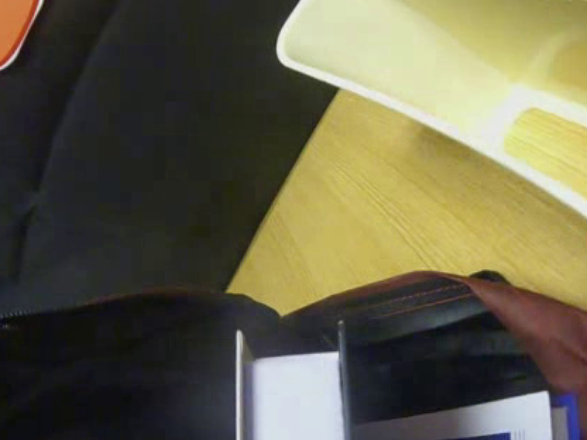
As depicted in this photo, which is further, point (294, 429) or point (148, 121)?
point (148, 121)

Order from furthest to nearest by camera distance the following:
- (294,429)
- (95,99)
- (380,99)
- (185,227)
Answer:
1. (185,227)
2. (95,99)
3. (380,99)
4. (294,429)

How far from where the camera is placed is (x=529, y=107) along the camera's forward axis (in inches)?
11.91

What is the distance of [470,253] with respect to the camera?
317mm

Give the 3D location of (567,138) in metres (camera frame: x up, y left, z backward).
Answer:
(0.074, -0.185, -0.267)

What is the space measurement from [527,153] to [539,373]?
0.18 m

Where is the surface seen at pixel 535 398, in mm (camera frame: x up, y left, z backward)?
(-84, -111, -167)

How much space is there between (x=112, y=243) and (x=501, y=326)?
476 millimetres

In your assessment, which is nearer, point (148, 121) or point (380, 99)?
point (380, 99)

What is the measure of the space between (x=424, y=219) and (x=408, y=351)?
0.465 ft

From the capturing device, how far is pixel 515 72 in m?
0.31

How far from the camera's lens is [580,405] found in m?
0.17

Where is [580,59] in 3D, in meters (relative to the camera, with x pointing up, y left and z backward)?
(0.148, -0.206, -0.267)

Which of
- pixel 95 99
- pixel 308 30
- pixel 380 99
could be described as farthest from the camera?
pixel 95 99

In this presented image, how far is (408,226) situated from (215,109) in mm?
292

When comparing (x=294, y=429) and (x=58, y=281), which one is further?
(x=58, y=281)

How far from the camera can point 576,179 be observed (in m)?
0.26

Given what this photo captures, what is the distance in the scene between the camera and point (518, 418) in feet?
0.55

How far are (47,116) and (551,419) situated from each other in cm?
52.9

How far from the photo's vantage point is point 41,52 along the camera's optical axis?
0.40m

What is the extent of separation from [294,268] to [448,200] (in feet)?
0.81

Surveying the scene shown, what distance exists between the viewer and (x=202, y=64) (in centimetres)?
49.8

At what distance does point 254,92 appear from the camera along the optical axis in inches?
21.63
